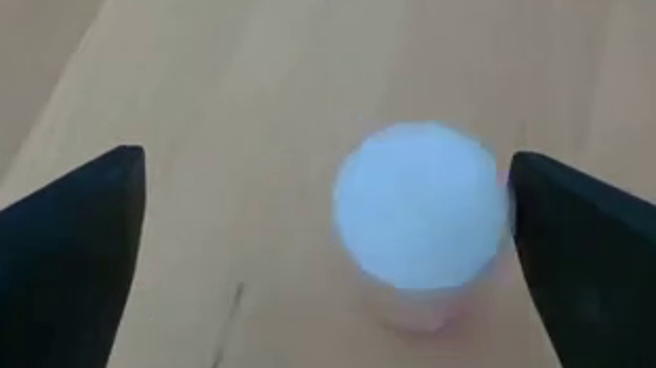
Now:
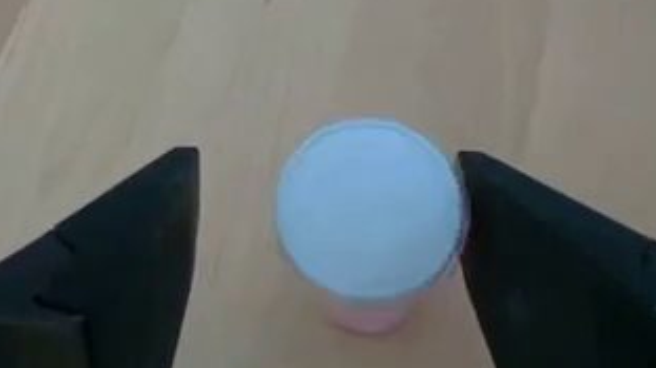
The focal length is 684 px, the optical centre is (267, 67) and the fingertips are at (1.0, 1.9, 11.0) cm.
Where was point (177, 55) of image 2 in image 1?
[234, 65]
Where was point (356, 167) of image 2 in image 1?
[409, 167]
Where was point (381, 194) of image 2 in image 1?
[433, 192]
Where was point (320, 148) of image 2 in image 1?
[372, 150]
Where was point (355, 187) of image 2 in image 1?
[407, 186]
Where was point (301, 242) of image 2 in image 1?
[360, 240]
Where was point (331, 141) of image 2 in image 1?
[382, 144]
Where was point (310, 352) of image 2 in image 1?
[363, 347]
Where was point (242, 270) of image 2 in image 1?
[299, 266]
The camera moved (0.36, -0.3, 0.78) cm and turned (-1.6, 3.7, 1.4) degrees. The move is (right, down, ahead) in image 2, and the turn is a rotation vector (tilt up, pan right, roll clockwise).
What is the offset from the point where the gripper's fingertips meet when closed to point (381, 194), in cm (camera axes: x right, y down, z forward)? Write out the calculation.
Same point in image 1: (433, 192)
Lens distortion: small
Corrected for the turn = (433, 192) rotated by (1.6, -3.7, -1.4) degrees = (389, 167)
Parallax in y = 167 - 194 = -27 px
Pixels from centre = 167 - 67 = 100 px
Depth = (focal length * move down - pixels from centre * move ahead) / parallax = (684 * (-0.3) - 100 * 0.78) / (-27) = (-205.2 - 78) / (-27) = -283.2 / (-27) = 10.5 cm
Right of the camera = (x - centre x) * depth / focal length = (381 - 267) * 10.5 / 684 = 1.8 cm
Down from the camera = (y - centre y) * depth / focal length = (194 - 67) * 10.5 / 684 = 1.9 cm
From the fingertips = (right, down, depth) - fingertips = (1.8, 1.9, 10.5) - (1.0, 1.9, 11.0) = (0.8, 0.0, -0.5) cm
Between the fingers? yes
